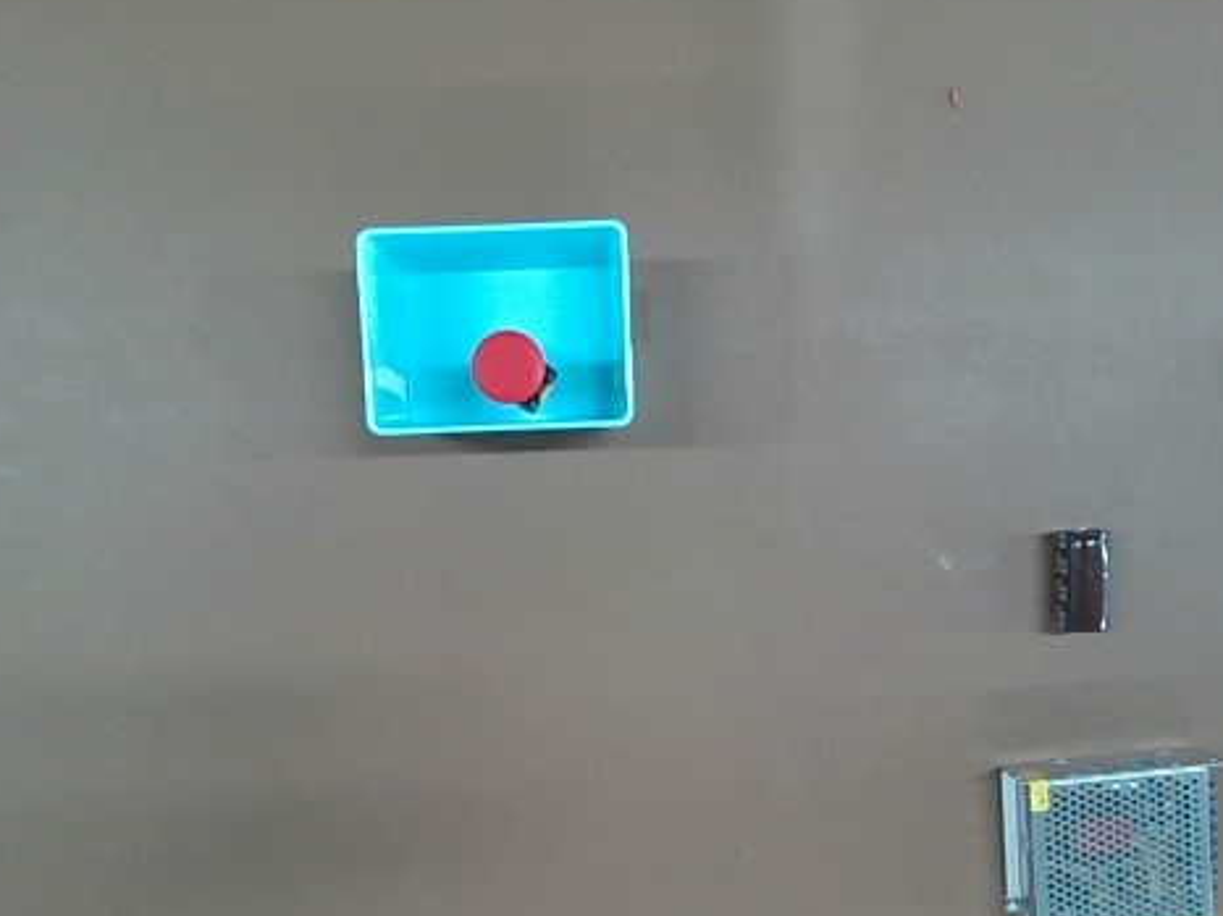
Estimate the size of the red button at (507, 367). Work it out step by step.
Real span: about 4.1 cm
Edge pixels: (471, 367), (547, 367)
Span in the image = 547 - 471 = 76 px
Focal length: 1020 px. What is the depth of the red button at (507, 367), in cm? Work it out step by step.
Depth = focal length * real span / span in the image = 1020 * 4.1 / 76 = 55.0 cm
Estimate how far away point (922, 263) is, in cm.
60.9
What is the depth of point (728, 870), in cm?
65.1
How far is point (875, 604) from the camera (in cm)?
63.2
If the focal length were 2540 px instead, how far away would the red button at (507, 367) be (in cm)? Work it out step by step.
Depth = focal length * real span / span in the image = 2540 * 4.1 / 76 = 137.0 cm
